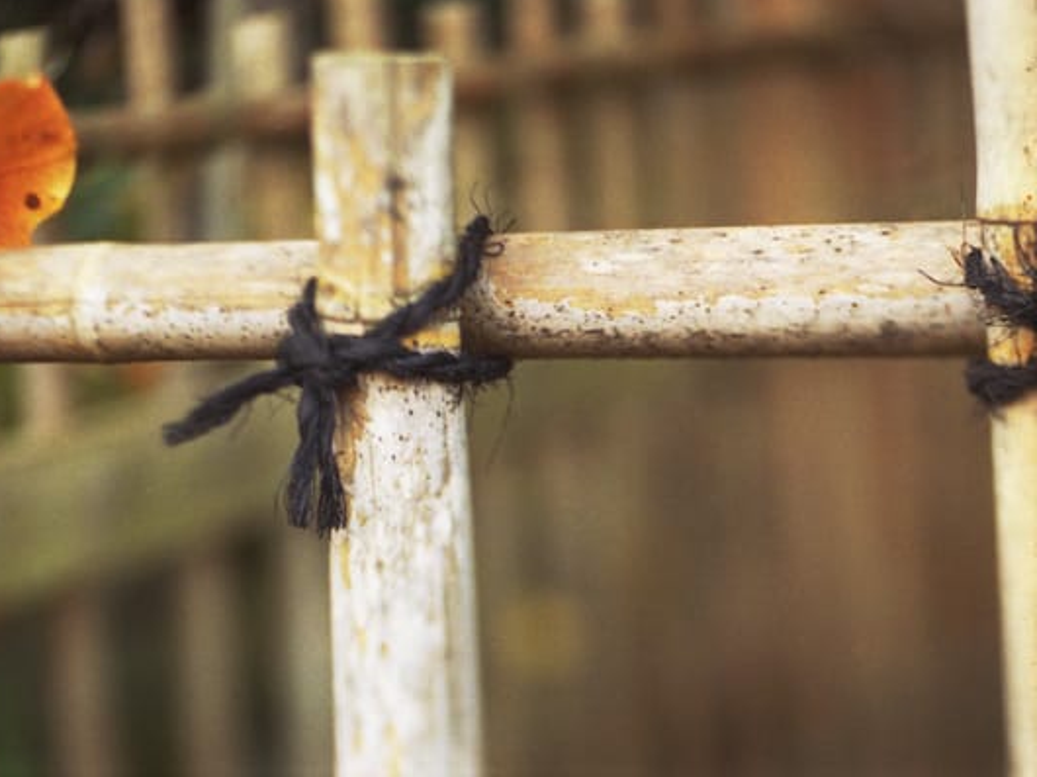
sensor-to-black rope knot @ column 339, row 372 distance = 25.7 in.
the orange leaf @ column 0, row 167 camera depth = 28.8 in.
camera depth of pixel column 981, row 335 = 25.9 in.
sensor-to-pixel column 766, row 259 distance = 25.7 in.
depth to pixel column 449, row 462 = 26.0 in.
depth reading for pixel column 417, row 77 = 25.4 in.
